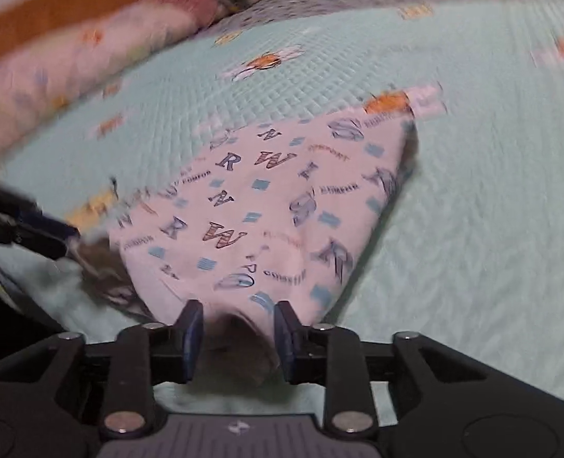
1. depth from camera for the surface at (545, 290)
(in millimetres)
190
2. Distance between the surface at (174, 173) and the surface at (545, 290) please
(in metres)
0.390
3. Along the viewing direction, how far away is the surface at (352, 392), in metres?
0.072
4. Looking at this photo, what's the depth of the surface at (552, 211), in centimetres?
23.2
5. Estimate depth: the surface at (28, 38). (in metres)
1.318
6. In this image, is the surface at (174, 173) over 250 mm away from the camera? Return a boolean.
True
